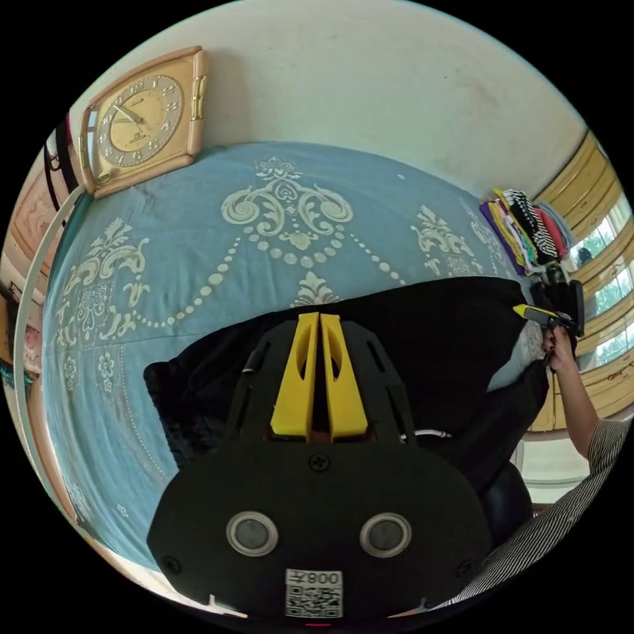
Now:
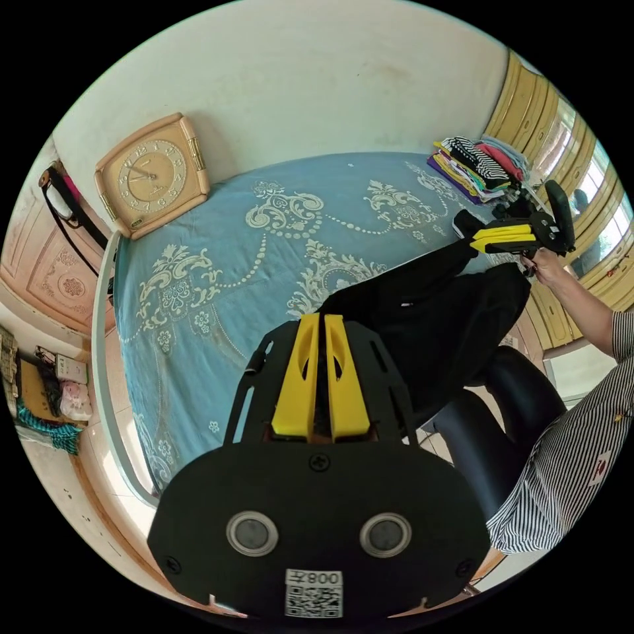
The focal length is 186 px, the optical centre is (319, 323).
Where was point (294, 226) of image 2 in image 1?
[292, 239]
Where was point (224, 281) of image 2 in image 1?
[146, 310]
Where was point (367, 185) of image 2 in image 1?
[418, 211]
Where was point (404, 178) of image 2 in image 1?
[458, 218]
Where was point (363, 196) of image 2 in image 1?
[411, 224]
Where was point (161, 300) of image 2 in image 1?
[78, 305]
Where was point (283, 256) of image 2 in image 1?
[252, 293]
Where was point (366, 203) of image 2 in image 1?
[413, 236]
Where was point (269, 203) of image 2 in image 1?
[270, 188]
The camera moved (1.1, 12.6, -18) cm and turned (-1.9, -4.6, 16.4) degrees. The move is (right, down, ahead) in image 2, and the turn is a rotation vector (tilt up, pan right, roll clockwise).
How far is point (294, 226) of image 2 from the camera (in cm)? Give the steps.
Match in image 1: (292, 239)
Lens distortion: too large to triangulate
Depth by eye ~ 41.8 cm
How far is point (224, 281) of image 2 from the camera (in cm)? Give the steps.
Match in image 1: (146, 310)
Lens distortion: too large to triangulate
Depth by eye ~ 36.1 cm
